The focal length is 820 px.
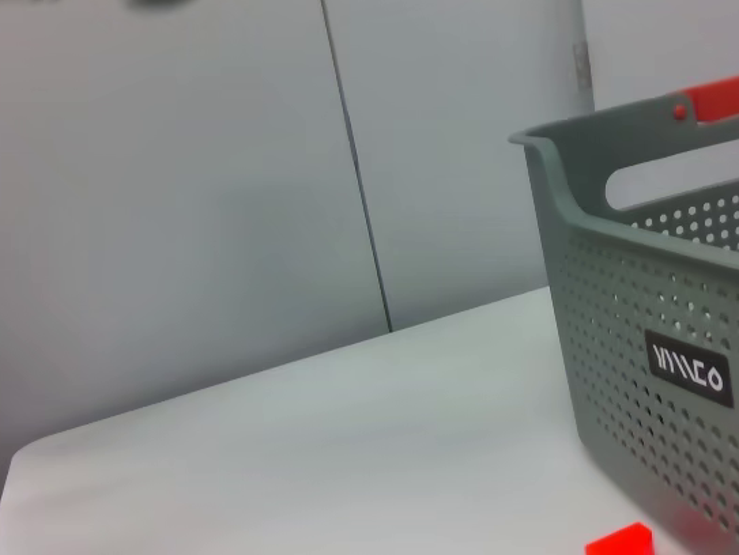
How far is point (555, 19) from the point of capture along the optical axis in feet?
2.630

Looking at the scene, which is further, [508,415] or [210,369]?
[210,369]

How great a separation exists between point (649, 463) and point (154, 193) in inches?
19.60

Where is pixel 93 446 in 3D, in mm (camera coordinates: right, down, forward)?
(-226, 139, 677)

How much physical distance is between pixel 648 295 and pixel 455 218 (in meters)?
0.471

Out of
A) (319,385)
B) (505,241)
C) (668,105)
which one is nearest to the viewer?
(668,105)

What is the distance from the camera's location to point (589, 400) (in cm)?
46.3

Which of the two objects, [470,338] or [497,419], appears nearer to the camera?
[497,419]

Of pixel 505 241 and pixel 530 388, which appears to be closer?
pixel 530 388

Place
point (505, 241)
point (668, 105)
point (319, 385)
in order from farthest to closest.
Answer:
1. point (505, 241)
2. point (319, 385)
3. point (668, 105)

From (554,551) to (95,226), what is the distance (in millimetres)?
495

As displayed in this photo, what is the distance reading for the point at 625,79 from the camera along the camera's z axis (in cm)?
79.3

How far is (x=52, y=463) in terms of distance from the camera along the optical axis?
662 mm

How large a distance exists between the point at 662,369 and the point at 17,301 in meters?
0.571

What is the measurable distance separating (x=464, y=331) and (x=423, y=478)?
25.8 cm

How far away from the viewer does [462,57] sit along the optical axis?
78.8 cm

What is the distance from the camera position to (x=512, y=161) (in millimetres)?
825

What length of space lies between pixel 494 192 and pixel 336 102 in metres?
0.185

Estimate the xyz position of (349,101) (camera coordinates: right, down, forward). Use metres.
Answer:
(-0.019, -0.165, 0.769)

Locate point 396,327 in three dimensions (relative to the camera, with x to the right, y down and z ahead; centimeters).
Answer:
(2.7, 5.0, 83.0)

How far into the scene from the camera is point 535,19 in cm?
79.7

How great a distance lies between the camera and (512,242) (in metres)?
0.845

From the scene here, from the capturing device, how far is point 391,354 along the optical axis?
736 mm
